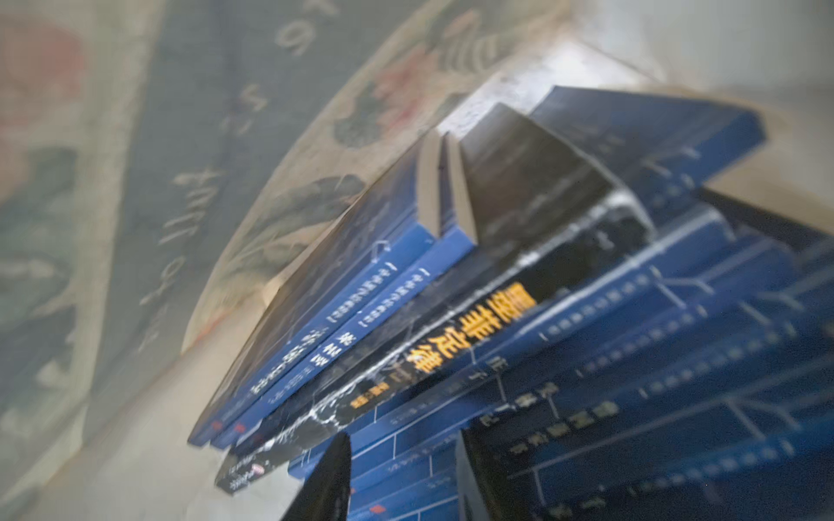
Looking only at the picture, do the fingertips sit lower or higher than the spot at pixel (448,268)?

Lower

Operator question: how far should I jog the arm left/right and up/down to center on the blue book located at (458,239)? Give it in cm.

Right: 1.3 cm, then up: 6.1 cm

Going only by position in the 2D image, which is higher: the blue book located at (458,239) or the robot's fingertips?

The blue book located at (458,239)

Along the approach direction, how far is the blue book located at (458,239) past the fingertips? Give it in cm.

Roughly 0.7 cm

